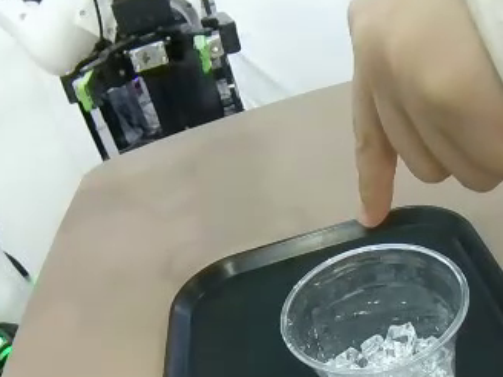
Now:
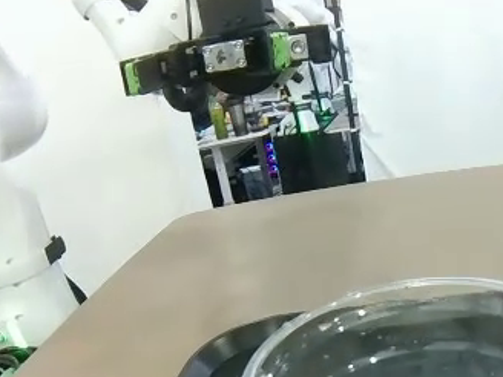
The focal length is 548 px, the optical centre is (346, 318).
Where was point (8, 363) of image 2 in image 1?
out of view
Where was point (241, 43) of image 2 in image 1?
[162, 44]
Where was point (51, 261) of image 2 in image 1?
out of view
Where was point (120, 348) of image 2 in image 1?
[99, 308]
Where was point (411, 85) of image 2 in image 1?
out of view
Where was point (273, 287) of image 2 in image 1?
[209, 228]
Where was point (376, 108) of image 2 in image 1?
[233, 11]
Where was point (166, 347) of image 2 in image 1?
[140, 298]
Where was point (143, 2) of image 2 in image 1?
out of view
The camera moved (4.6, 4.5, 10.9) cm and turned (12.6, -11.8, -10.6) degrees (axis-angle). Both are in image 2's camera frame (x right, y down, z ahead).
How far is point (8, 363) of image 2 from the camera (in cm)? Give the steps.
Same point in image 1: out of view, so can't triangulate
Estimated depth ~ 59.2 cm
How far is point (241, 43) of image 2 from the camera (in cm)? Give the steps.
Same point in image 1: (162, 44)
Lens distortion: too large to triangulate
Estimated depth ~ 34.2 cm
